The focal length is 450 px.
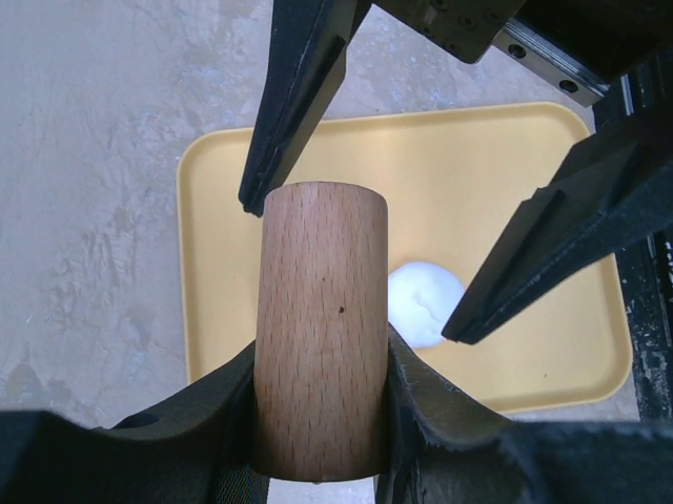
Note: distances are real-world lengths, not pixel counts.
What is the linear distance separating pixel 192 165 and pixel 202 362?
5.70 inches

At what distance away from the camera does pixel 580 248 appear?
10.3 cm

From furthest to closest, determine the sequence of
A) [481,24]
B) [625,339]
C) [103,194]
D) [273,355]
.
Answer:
1. [103,194]
2. [625,339]
3. [481,24]
4. [273,355]

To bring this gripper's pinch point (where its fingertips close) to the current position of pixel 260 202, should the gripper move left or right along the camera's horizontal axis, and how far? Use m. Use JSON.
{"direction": "left", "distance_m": 0.020}

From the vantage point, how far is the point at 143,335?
325 mm

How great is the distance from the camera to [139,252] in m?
0.334

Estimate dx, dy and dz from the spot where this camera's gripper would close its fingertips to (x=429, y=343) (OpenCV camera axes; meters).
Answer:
(0.064, 0.037, 0.154)

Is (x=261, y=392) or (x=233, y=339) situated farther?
(x=233, y=339)

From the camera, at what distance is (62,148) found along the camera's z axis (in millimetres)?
347

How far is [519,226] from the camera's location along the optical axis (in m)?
0.127

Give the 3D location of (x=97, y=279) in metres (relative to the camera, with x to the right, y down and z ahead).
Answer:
(-0.172, 0.020, 0.331)

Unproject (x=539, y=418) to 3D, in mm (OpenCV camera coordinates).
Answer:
(144, 118, 311)

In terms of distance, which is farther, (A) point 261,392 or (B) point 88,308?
(B) point 88,308

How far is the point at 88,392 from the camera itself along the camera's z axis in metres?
0.319

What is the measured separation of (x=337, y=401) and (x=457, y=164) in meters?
0.286

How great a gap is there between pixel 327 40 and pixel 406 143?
25.1 cm

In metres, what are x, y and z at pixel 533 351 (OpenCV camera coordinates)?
(0.142, 0.071, 0.317)

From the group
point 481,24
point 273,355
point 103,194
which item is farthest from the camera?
point 103,194

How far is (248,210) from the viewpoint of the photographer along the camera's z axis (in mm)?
128

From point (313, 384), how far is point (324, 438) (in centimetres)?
1.0

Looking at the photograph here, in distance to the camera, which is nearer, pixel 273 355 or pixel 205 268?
pixel 273 355

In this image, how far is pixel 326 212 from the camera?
9.5cm

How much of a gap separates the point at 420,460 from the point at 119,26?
40.7 cm

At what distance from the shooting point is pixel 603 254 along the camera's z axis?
0.103 meters

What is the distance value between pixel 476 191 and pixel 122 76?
0.942ft

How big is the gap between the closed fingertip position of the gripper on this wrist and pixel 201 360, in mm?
203

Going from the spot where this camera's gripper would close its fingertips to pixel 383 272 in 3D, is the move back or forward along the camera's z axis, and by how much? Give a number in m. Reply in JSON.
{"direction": "back", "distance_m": 0.046}
